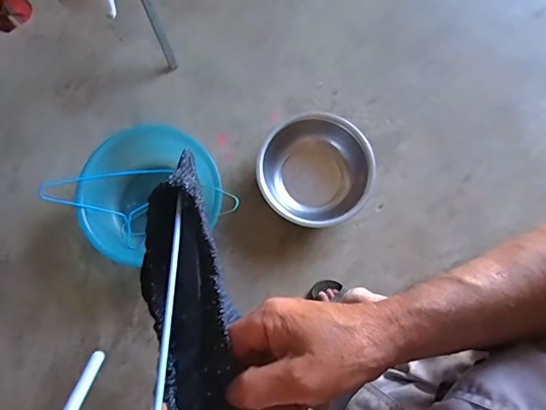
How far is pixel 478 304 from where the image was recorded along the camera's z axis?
0.972 ft

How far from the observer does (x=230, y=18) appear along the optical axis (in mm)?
1610

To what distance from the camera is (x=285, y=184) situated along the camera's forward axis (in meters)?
1.445

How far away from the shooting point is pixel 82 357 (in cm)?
131.2

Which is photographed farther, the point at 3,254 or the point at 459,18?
the point at 459,18

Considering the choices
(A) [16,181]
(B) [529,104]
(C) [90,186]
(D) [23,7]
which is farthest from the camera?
(B) [529,104]

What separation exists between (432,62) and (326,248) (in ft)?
2.572

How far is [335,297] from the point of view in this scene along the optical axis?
52.12 inches

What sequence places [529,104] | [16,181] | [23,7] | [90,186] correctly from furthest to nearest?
[529,104], [16,181], [90,186], [23,7]

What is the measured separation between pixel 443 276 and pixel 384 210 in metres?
1.140

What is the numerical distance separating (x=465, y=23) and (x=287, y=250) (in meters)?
1.076

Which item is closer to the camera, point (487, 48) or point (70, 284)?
point (70, 284)

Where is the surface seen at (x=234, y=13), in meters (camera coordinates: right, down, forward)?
(-0.140, -0.689, 1.615)

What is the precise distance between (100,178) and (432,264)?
1028 millimetres

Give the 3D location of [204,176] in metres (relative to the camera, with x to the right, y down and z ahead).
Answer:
(-0.202, -0.084, 1.324)

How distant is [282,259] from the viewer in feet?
4.694

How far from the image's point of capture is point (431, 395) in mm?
376

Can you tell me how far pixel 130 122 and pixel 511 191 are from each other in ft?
4.161

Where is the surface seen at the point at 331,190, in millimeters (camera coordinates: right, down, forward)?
(195, -47, 1488)

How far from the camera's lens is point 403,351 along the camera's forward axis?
11.45 inches

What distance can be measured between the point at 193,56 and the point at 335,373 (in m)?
1.429

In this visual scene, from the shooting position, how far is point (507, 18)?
5.654ft

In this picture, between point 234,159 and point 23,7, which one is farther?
point 234,159
